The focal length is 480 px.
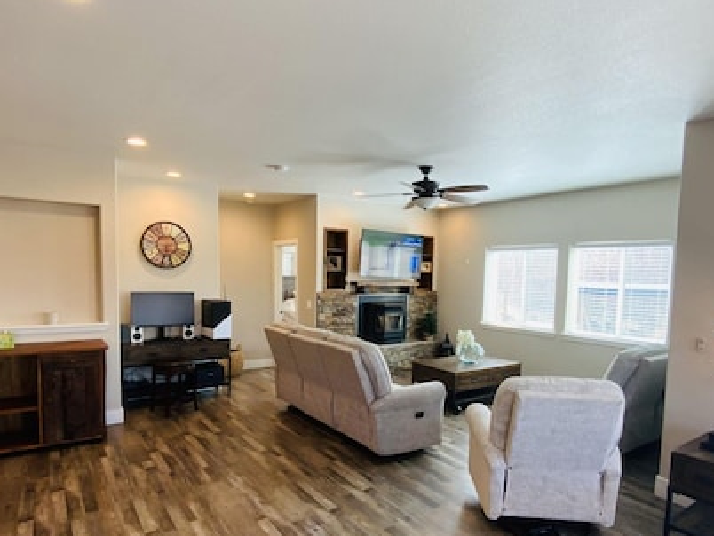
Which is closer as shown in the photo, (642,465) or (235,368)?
(642,465)

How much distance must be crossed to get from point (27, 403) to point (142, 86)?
3125 millimetres

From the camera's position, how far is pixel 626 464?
161 inches

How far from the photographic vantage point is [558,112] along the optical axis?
344 cm

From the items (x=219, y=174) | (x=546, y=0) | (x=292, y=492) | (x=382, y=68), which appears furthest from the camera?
(x=219, y=174)

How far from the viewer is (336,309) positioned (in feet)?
23.7

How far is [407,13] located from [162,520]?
3.27m

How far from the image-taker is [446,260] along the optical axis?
835 cm

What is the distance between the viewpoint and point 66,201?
4773 mm

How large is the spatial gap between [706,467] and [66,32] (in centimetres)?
413

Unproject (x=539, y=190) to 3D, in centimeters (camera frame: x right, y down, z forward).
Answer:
(247, -101, 652)

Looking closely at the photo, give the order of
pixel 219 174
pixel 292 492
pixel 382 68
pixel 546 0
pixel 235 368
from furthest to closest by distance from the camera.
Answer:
pixel 235 368, pixel 219 174, pixel 292 492, pixel 382 68, pixel 546 0

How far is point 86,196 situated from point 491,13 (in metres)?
4.20

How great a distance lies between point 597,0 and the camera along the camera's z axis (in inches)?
80.1

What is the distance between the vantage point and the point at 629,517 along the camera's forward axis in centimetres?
314

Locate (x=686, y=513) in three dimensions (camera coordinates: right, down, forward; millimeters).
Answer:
(2108, 1579, 2884)

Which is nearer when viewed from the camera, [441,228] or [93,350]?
[93,350]

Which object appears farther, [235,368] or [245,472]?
[235,368]

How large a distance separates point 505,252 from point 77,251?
5735mm

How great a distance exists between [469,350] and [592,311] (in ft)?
6.14

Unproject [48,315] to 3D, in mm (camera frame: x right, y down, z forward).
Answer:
(-3021, 486, 4766)

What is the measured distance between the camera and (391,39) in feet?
7.96

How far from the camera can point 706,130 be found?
11.1 feet
